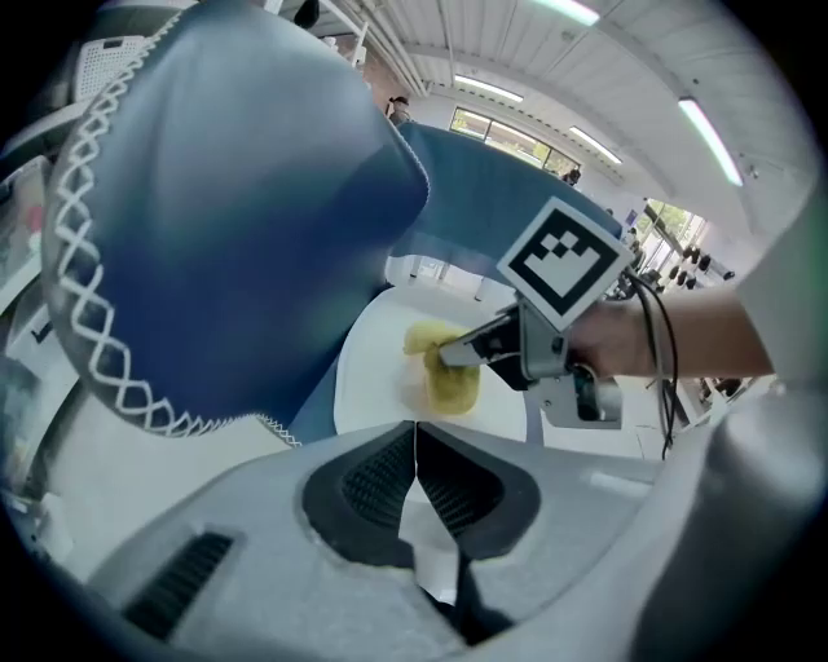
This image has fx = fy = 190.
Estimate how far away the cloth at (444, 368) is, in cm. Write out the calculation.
Physical size ≈ 11.8 cm
Opposite edges: (426, 321), (462, 412)
Apparent size = √((462 - 426)² + (412 - 321)²) = 98 px
Depth = focal length · physical size / apparent size = 190 · 11.8 / 98 = 22.9 cm
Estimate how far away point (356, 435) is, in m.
0.09
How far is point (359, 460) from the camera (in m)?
0.06
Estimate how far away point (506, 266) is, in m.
0.13
